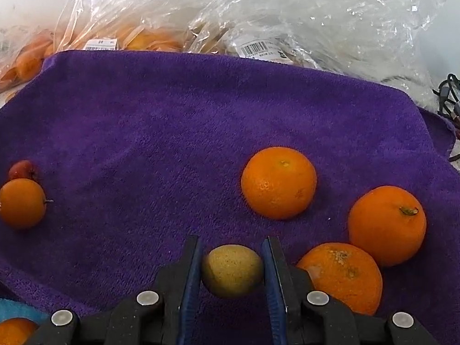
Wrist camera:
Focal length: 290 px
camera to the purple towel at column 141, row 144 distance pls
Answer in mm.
193
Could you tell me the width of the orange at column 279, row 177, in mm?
38
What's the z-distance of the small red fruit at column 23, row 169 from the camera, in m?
0.150
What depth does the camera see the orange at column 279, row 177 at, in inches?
5.5
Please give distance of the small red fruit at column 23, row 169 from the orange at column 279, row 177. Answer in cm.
16.1
